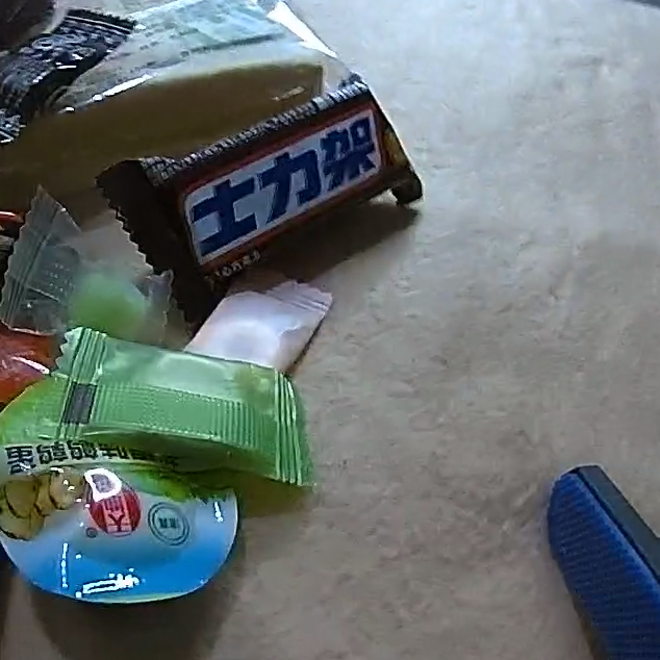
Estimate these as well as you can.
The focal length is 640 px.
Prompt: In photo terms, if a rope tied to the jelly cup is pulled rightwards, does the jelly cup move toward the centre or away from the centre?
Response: toward the centre

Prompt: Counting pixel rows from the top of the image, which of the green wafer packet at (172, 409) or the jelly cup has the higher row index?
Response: the jelly cup

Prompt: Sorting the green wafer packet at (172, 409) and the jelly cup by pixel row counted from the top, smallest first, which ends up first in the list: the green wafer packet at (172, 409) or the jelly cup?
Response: the green wafer packet

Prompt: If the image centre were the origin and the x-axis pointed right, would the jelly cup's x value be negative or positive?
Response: negative

